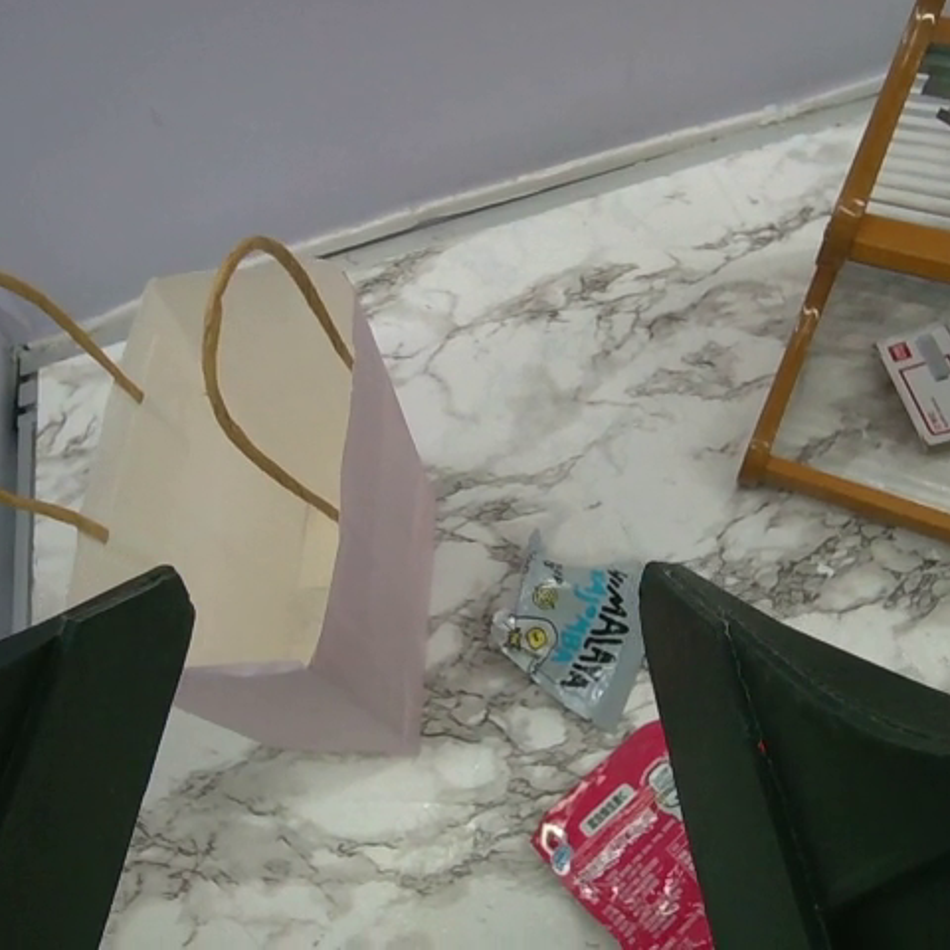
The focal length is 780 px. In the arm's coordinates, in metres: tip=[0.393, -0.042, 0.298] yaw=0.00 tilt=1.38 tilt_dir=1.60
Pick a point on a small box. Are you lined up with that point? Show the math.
Small box: pixel (947, 404)
Where the gripper would land if lowered vertically: (529, 783)
Offset right in the image ≈ 0.239 m
Offset up in the image ≈ 0.179 m
Image right, in the arm's axes = (cos(yaw), sin(yaw)) = (cos(0.00), sin(0.00)) = (1.000, 0.000)
Image up, in the arm's axes = (-sin(yaw), cos(yaw)) = (0.000, 1.000)
Move = offset right × image right + offset up × image up = 0.239 × (1.000, 0.000) + 0.179 × (0.000, 1.000) = (0.239, 0.179) m
Goal = tip + move = (0.393, -0.042) + (0.239, 0.179) = (0.632, 0.137) m
Distance to move = √(0.239² + 0.179²) = 0.299 m
Lined up (within 0.02 m)? 0.299 ≥ 0.02, so no
